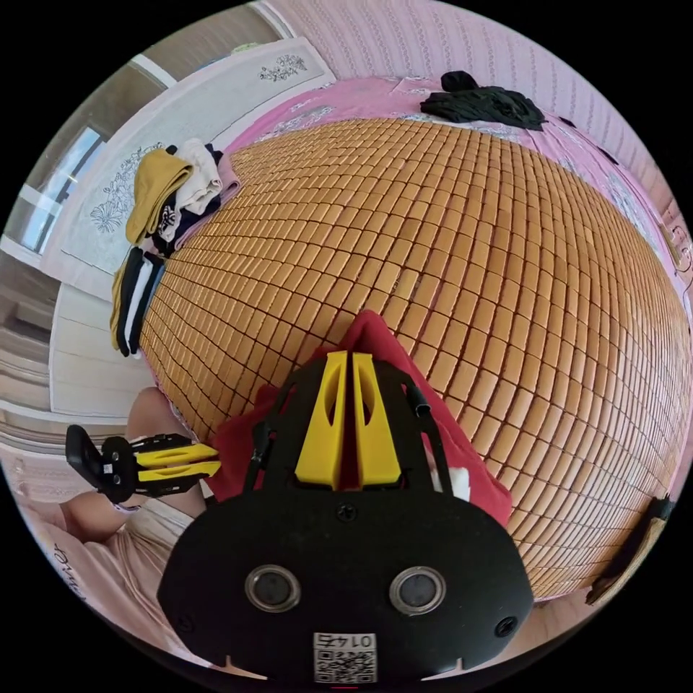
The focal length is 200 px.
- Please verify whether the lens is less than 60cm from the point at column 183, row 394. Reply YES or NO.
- YES
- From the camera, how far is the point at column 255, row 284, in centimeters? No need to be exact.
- 30cm
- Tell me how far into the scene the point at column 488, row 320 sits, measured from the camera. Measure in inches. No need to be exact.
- 8in
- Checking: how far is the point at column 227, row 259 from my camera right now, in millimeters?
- 346mm
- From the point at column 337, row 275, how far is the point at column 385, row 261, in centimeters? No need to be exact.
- 7cm
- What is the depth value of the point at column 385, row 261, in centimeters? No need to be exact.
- 25cm
